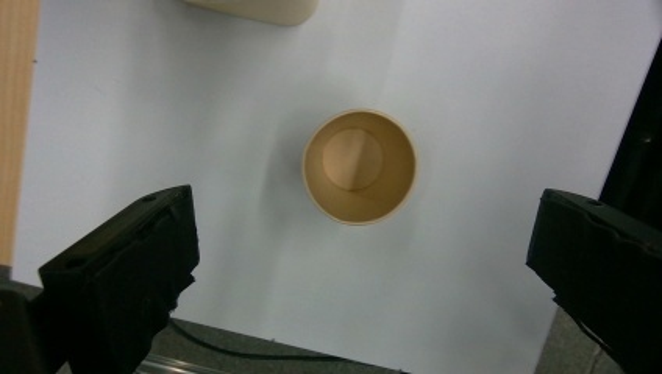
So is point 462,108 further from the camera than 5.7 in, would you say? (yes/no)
Yes

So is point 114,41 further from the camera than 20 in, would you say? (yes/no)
No

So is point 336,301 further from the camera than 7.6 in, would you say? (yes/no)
Yes

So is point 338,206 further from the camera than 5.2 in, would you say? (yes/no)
Yes

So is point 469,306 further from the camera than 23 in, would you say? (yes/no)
No

